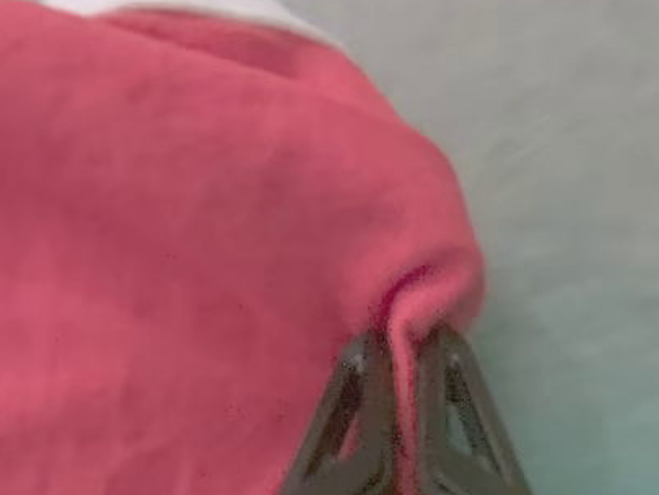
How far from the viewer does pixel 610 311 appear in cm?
11.5

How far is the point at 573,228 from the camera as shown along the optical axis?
12.6 cm

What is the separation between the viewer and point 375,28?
175 millimetres

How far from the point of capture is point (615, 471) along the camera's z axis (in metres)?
0.101

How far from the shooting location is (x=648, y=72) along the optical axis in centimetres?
14.1

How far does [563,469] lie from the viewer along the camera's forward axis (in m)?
0.104

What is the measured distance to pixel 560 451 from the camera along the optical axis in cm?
10.5

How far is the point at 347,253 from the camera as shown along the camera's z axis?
11.2 centimetres
